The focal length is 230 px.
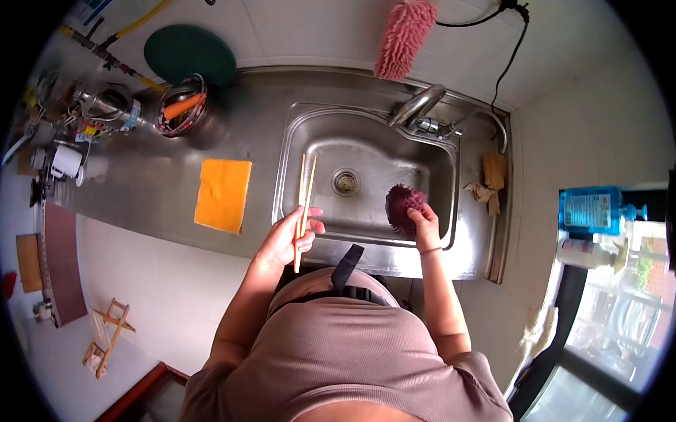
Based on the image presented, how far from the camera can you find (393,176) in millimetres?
841

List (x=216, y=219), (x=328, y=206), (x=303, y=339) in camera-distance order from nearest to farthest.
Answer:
(x=303, y=339) → (x=216, y=219) → (x=328, y=206)

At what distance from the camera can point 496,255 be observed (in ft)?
2.012

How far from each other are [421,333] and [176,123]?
0.934 meters

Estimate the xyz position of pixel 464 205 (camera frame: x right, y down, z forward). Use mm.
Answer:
(408, -22, 640)

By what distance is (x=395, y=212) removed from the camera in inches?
22.64

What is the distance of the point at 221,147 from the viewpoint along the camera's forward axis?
65.4cm

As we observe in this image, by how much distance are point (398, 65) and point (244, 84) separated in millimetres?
525

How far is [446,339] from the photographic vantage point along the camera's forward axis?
353mm

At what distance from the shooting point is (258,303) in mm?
380

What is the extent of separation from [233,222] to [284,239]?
298mm

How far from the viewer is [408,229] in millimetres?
542

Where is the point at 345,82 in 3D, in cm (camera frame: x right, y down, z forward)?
(2.4, -43.8, 67.0)

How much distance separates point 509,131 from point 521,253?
42.8 cm

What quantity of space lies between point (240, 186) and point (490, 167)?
803 mm

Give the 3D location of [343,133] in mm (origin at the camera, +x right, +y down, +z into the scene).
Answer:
(18, -261, 721)

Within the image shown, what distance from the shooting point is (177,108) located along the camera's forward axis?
54.8 centimetres

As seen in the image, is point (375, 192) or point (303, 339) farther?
point (375, 192)

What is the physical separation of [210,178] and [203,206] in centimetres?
9.4

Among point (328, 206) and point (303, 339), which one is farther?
point (328, 206)

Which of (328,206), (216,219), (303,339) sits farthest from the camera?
(328,206)

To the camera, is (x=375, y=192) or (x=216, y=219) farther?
(x=375, y=192)

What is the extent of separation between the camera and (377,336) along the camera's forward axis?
0.249 meters
